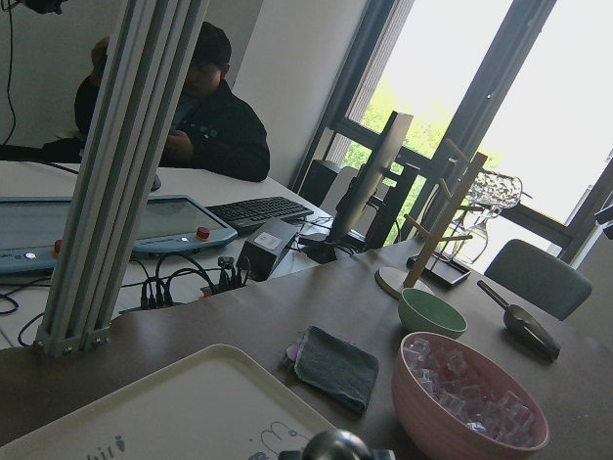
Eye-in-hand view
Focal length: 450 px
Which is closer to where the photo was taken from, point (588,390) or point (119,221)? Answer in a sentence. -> Of point (588,390) and point (119,221), the shallower in depth is point (119,221).
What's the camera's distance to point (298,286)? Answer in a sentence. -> As far as I can tell, point (298,286) is 0.840 m from the camera.
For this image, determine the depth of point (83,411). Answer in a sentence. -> Looking through the camera, point (83,411) is about 0.414 m away.
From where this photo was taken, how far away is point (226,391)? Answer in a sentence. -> The camera is separated from point (226,391) by 0.521 m.
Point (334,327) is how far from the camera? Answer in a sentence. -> Point (334,327) appears at a camera distance of 0.759 m.
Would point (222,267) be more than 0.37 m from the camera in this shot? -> Yep.
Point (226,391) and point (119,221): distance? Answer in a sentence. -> As the crow flies, point (226,391) to point (119,221) is 0.229 m.
